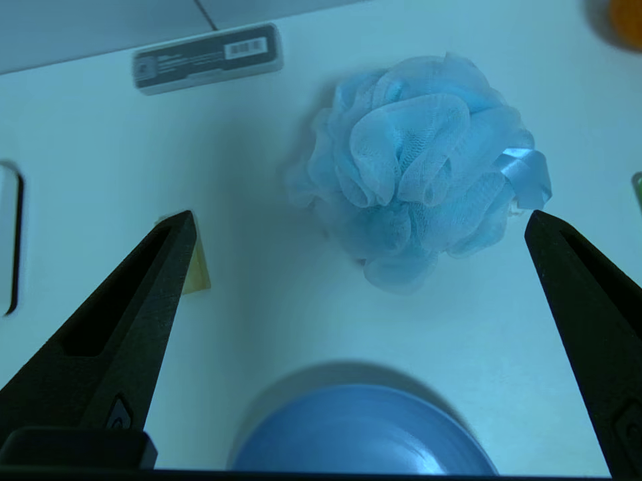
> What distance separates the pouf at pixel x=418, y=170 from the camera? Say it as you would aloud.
nine inches
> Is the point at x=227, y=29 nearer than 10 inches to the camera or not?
no
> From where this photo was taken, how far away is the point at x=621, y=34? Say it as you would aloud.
twelve inches
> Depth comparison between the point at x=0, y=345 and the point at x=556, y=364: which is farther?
the point at x=0, y=345
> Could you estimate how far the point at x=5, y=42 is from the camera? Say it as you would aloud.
fourteen inches
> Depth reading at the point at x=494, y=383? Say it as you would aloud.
twelve inches
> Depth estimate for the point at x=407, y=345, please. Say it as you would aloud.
thirteen inches
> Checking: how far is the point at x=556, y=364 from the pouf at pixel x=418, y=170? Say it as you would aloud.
seven inches
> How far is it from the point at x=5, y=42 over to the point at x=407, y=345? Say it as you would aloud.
sixteen inches
